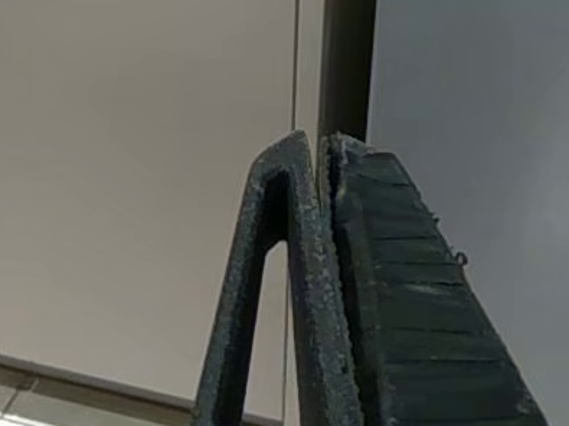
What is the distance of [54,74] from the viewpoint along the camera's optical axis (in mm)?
722

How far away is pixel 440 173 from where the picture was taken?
590 millimetres

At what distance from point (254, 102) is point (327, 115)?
56mm

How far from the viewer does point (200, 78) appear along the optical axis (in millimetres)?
689

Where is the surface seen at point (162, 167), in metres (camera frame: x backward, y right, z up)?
(-0.748, -0.099, 0.038)

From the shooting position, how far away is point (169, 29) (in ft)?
2.199

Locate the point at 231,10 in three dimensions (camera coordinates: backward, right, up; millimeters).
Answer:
(-649, -38, 143)

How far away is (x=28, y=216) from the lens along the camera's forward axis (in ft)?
2.701

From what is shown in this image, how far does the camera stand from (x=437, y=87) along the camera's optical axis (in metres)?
0.556

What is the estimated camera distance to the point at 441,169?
0.589 meters

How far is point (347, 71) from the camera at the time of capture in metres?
0.687

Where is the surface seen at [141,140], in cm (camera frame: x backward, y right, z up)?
(-73.7, -11.4, 5.9)

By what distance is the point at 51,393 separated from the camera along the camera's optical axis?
3.393 ft

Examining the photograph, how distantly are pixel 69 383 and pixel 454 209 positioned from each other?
23.18 inches
